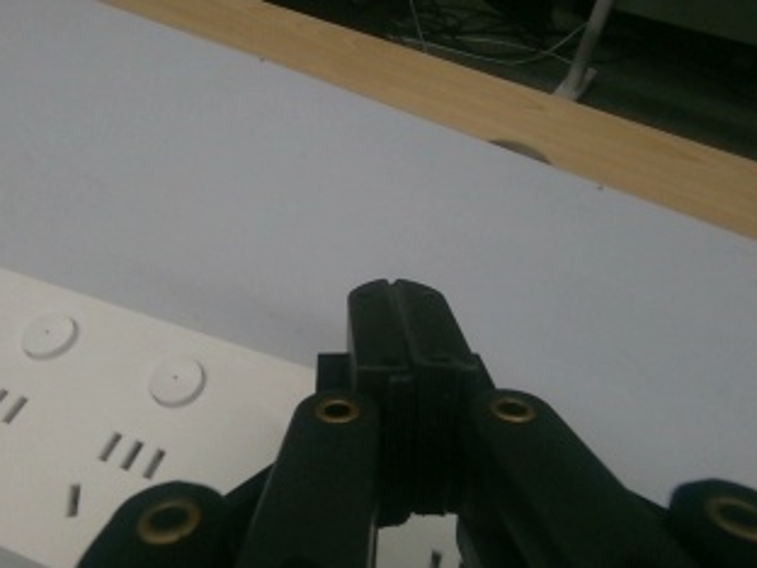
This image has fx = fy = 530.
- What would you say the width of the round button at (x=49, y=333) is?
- 0.6 inches
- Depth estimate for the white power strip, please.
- 5.4 inches
